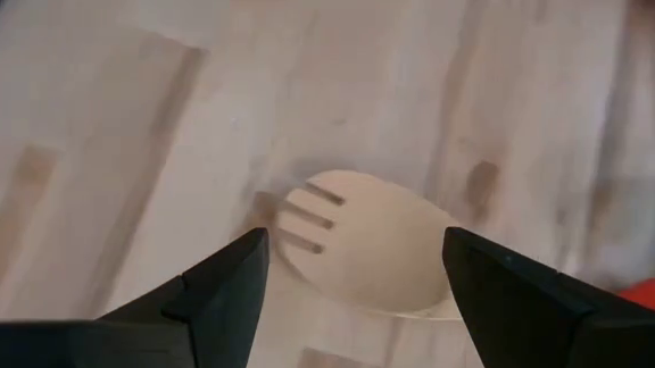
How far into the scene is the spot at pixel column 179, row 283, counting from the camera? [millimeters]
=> 70 mm.
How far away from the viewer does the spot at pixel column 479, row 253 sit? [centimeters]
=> 8.6 cm.
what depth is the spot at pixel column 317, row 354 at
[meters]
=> 0.173 m.
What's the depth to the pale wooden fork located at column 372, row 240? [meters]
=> 0.181 m.
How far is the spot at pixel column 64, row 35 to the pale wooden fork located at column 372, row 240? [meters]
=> 0.176 m.
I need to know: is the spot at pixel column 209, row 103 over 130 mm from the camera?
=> Yes.
